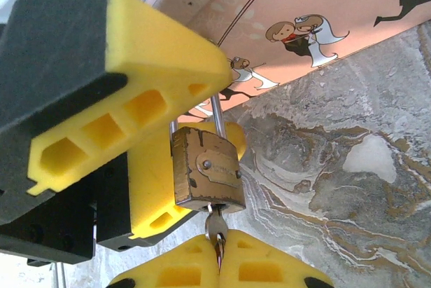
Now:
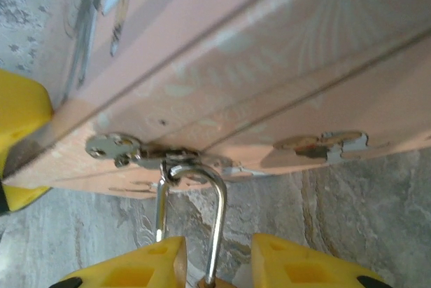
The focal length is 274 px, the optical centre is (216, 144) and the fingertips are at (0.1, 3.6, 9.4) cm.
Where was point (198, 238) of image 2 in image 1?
[293, 145]
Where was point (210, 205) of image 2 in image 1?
[303, 110]
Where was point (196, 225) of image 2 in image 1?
[289, 133]
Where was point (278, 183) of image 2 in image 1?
[386, 55]
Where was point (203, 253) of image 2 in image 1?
[302, 155]
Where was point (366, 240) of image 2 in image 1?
out of view
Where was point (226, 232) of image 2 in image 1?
[327, 125]
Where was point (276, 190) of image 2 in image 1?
[385, 63]
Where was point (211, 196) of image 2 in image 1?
[304, 100]
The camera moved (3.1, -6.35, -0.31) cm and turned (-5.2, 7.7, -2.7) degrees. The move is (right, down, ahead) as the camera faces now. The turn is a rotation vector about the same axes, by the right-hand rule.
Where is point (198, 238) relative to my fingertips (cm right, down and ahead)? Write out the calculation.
In image 1: (293, 145)
Lens distortion: small
Corrected for the turn = (293, 145) rotated by (5.2, -7.7, 2.7) degrees = (255, 123)
Parallax in y = 123 − 238 = -115 px
Pixels from centre = 123 − 144 = -21 px
Depth = (focal length × move down − pixels from centre × move ahead) ÷ parallax = (274 × (-6.35) − (-21) × (-0.31)) ÷ (-115) = (-1739.9 − 6.51) ÷ (-115) = -1746.41 ÷ (-115) = 15.2 cm
Right of the camera = (x − centre x) × depth ÷ focal length = (198 − 216) × 15.2 ÷ 274 = -1.0 cm
Down from the camera = (y − centre y) × depth ÷ focal length = (238 − 144) × 15.2 ÷ 274 = 5.2 cm
From the fingertips = (right, down, depth) − fingertips = (-1.0, 5.2, 15.2) − (0.1, 3.6, 9.4) = (-1.1, 1.6, 5.8) cm
If I closed now, would that point be between the fingertips? no
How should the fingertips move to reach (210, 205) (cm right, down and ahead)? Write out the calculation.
In image 1: (303, 110)
Lens distortion: small
Corrected for the turn = (303, 110) rotated by (5.2, -7.7, 2.7) degrees = (267, 89)
Parallax in y = 89 − 205 = -116 px
Pixels from centre = 89 − 144 = -55 px
Depth = (focal length × move down − pixels from centre × move ahead) ÷ parallax = (274 × (-6.35) − (-55) × (-0.31)) ÷ (-116) = (-1739.9 − 17.05) ÷ (-116) = -1756.95 ÷ (-116) = 15.1 cm
Right of the camera = (x − centre x) × depth ÷ focal length = (210 − 216) × 15.1 ÷ 274 = -0.3 cm
Down from the camera = (y − centre y) × depth ÷ focal length = (205 − 144) × 15.1 ÷ 274 = 3.4 cm
From the fingertips = (right, down, depth) − fingertips = (-0.3, 3.4, 15.1) − (0.1, 3.6, 9.4) = (-0.4, -0.2, 5.7) cm
If I closed now, would that point be between the fingertips? no
